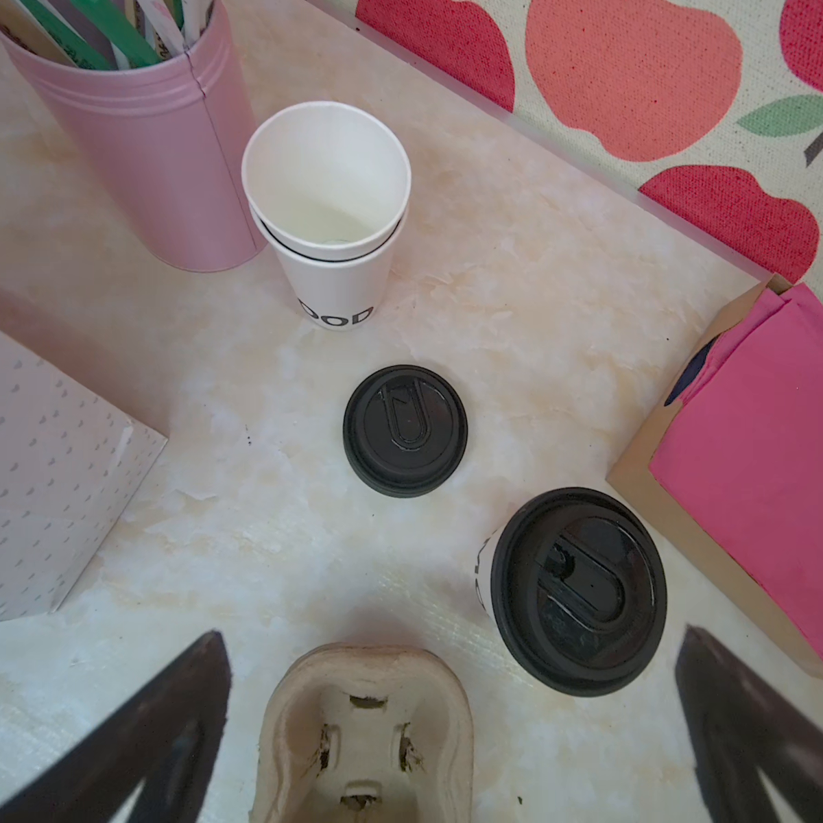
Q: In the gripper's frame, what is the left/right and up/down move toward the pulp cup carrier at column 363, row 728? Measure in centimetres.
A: left 4.9 cm and down 19.2 cm
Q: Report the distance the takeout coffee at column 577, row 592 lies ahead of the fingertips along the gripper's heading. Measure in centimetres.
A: 8.8 cm
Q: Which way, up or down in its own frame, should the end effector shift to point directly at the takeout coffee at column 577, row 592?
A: down
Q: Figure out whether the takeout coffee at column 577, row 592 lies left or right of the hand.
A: right
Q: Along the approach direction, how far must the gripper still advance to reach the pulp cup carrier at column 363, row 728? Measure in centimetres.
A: 9.3 cm
